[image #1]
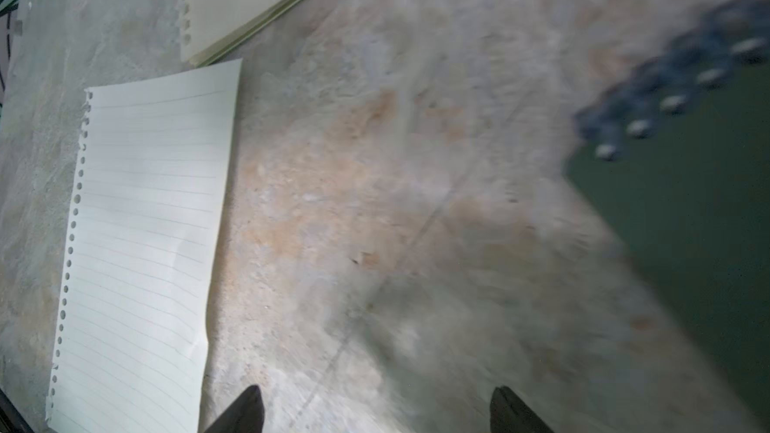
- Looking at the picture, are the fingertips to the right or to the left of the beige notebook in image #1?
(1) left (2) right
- 2
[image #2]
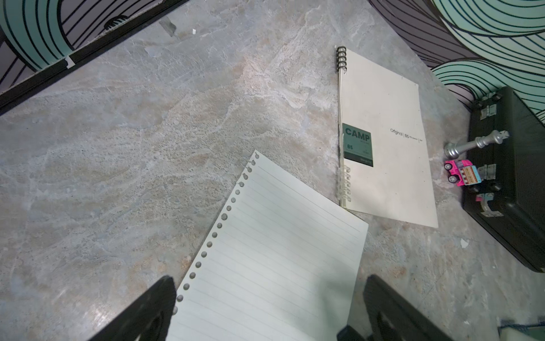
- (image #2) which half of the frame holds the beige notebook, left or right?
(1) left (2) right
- 2
